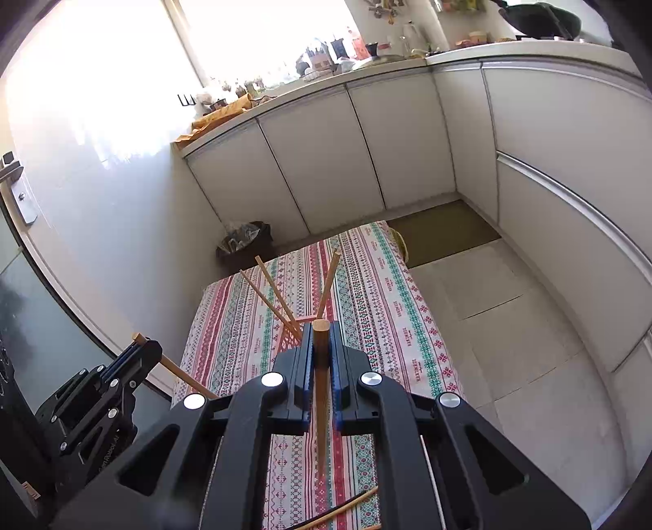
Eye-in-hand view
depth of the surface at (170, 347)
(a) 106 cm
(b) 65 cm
b
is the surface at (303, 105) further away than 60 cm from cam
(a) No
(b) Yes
b
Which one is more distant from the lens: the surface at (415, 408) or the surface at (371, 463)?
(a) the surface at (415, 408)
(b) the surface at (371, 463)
b
